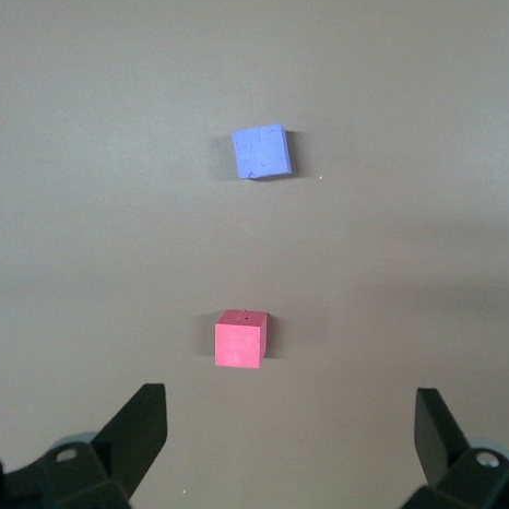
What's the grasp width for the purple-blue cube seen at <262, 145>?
To fit around the purple-blue cube seen at <262, 145>, the fingers should spread 6.3 cm.
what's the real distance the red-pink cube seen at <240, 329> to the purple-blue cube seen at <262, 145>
From the red-pink cube seen at <240, 329> to the purple-blue cube seen at <262, 145> it is 23.7 cm.
